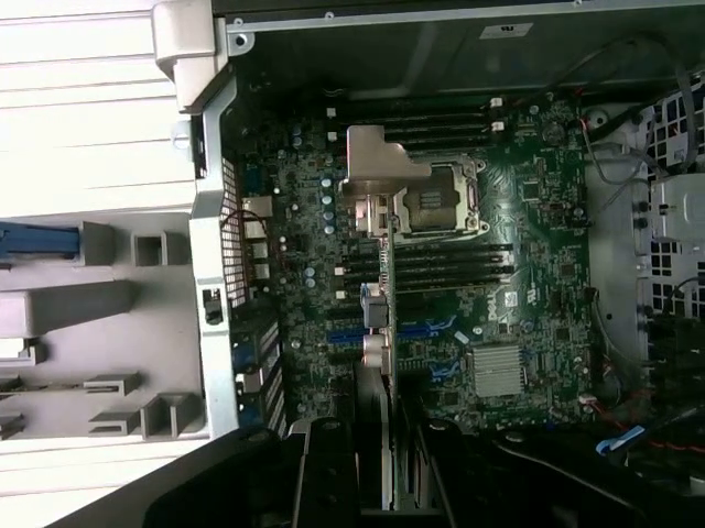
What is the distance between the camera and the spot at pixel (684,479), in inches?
13.6 inches.

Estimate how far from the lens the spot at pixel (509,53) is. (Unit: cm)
31.0 centimeters.

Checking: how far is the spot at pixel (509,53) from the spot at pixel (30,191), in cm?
43.5 centimeters.

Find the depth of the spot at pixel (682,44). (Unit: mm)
318 millimeters.

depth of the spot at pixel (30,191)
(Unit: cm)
40.4 centimeters.

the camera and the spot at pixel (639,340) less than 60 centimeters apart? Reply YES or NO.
YES.

